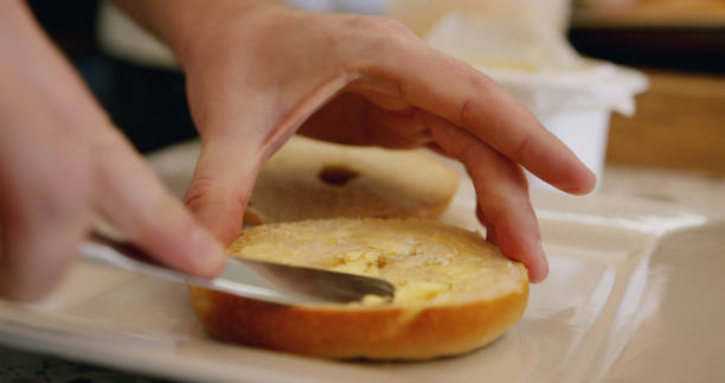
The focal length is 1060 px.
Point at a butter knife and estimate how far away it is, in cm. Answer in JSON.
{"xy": [246, 275], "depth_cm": 31.2}
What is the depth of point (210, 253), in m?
0.286
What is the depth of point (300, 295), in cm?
32.0
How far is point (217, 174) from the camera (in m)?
0.351
